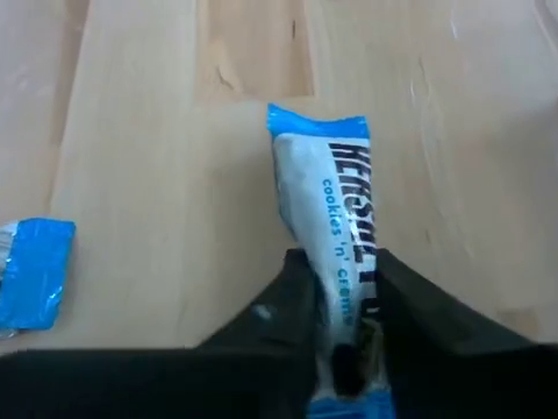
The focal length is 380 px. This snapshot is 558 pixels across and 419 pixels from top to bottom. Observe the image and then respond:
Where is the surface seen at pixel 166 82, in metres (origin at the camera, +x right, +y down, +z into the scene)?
(-0.033, -0.038, 0.117)

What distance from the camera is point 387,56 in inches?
4.60

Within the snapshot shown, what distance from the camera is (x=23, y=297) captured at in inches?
3.55

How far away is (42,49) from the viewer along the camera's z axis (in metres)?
0.12

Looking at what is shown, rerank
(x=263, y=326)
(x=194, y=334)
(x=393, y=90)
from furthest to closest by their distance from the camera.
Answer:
1. (x=393, y=90)
2. (x=194, y=334)
3. (x=263, y=326)

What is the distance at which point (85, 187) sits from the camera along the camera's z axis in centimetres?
10.3

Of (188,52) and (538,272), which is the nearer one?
(538,272)

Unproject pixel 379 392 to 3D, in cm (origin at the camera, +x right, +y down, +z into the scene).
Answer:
(2.3, 4.2, 8.5)

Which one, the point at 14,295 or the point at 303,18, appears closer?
the point at 14,295

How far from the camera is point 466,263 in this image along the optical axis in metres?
0.09

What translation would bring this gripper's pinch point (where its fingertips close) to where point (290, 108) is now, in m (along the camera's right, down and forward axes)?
(-0.017, -0.047, 0.003)

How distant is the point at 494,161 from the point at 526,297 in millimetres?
38

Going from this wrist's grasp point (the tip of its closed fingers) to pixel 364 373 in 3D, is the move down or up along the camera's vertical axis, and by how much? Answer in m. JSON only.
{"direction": "down", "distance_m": 0.020}

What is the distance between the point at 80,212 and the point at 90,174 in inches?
0.46

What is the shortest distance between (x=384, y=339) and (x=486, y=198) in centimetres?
4.8

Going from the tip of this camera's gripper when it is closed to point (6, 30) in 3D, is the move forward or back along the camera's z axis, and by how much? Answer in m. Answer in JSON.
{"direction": "forward", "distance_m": 0.019}

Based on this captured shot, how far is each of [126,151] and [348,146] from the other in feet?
0.20

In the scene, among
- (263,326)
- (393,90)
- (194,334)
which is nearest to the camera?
(263,326)

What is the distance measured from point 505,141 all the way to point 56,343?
0.13m

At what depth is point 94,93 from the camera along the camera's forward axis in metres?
0.12

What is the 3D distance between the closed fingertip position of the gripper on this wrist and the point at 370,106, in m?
0.05

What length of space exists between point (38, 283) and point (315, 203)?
0.07 m

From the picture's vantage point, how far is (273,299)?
0.07 meters

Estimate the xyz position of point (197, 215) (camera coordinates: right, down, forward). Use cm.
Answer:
(-2.0, 0.2, 9.8)

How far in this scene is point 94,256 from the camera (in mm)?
95

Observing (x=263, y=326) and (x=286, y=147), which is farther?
(x=286, y=147)

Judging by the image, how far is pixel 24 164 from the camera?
0.357ft
